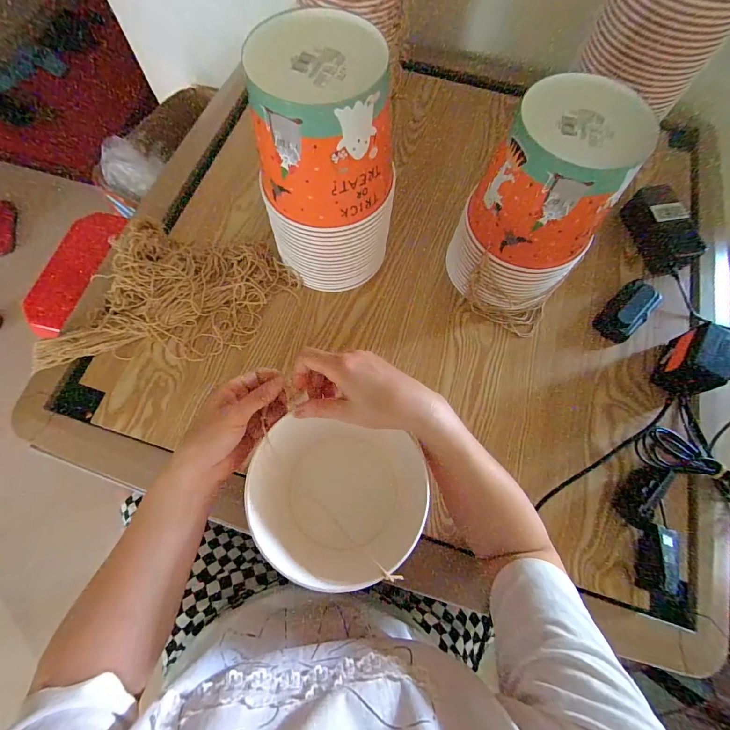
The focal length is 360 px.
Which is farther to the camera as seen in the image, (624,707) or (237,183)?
(237,183)

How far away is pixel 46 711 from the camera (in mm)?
260

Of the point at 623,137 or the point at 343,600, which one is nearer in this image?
the point at 623,137

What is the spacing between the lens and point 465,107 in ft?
2.276

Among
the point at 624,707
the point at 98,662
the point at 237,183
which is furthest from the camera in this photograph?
the point at 237,183

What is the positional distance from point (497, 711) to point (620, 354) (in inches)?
18.37

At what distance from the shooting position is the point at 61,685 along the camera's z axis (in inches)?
11.12

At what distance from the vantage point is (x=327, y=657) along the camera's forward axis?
12.76 inches

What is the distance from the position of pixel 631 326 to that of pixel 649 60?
0.425 m

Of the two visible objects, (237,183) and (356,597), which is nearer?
(356,597)

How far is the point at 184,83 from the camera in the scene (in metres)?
1.002

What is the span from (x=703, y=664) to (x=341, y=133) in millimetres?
678

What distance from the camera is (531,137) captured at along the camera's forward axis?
0.337 meters

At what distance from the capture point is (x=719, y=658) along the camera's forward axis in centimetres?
41.4

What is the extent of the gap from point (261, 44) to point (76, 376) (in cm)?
45.1

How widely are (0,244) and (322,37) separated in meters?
1.835

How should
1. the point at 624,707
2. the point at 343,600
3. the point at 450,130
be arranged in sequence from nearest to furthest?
1. the point at 624,707
2. the point at 343,600
3. the point at 450,130

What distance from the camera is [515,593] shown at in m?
0.314

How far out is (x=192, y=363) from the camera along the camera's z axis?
49.8 cm

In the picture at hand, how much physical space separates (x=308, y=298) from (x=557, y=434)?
1.283 ft

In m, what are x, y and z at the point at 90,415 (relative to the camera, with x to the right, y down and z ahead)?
(-0.356, 0.065, 0.472)

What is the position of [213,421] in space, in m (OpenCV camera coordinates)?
(-0.135, 0.051, 0.325)

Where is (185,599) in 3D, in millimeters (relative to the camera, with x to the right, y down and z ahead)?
(-251, 328, 509)
